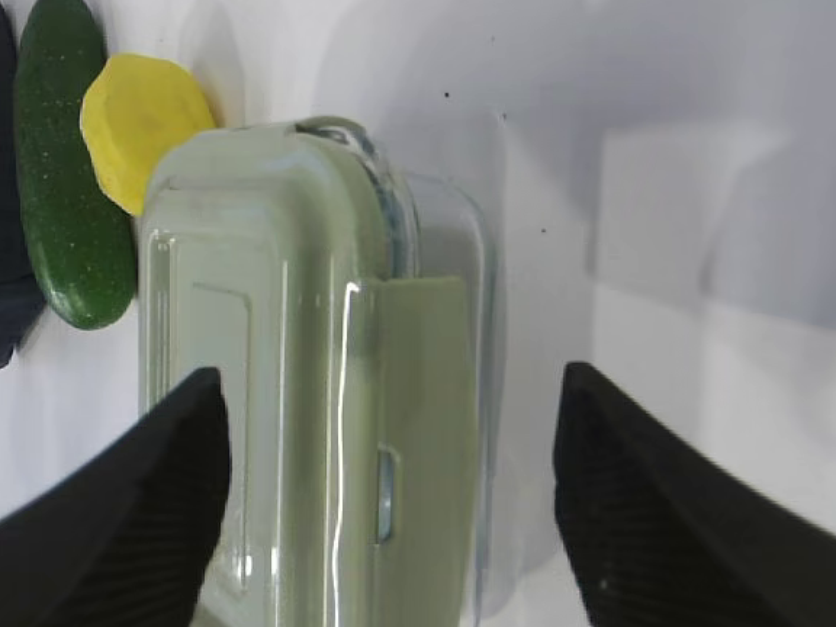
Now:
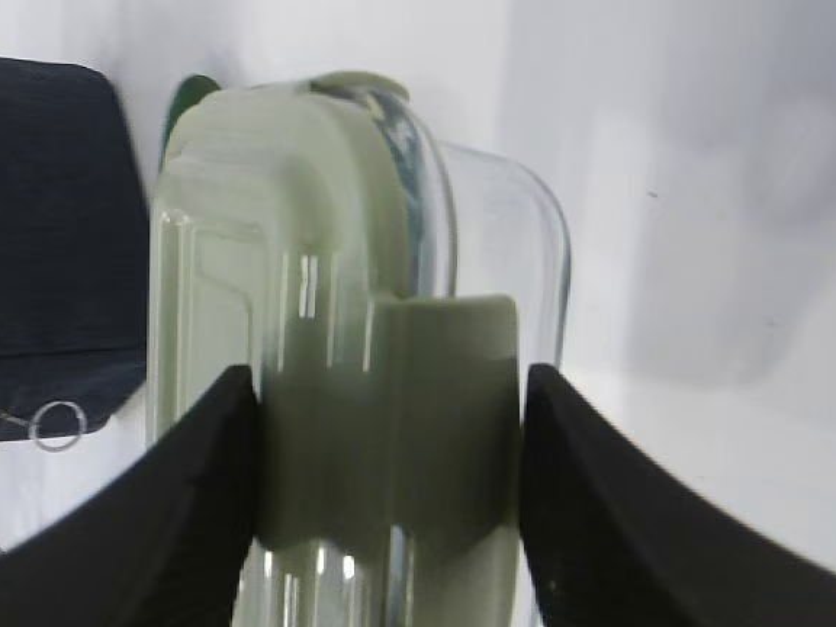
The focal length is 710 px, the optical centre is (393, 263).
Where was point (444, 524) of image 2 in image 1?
moved
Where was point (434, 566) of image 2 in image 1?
moved
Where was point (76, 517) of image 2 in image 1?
on the gripper
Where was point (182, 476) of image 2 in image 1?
on the gripper
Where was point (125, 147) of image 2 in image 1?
[13, 73]
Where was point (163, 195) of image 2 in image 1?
moved
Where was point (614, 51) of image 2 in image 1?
out of view
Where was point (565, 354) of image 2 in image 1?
hidden
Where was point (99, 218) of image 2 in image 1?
out of view
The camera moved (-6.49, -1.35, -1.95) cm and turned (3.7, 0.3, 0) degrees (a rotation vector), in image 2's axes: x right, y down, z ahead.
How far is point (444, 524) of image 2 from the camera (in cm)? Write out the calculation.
In image 1: it moved, so can't triangulate
Depth by eye ≈ 10.4 cm
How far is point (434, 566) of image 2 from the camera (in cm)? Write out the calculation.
In image 1: it moved, so can't triangulate
Depth by eye ≈ 10.4 cm
